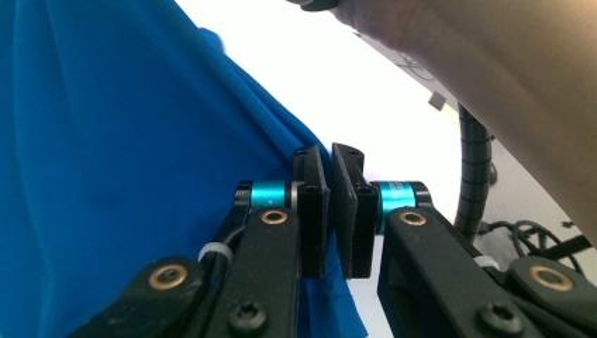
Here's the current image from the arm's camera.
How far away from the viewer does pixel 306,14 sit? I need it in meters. 0.399 m.
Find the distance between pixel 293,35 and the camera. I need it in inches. 13.7 in.
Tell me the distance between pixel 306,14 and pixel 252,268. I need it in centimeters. 40.7 cm.
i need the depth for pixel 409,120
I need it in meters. 0.331 m.
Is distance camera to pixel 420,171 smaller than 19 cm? Nope.
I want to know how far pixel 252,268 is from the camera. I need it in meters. 0.058 m.
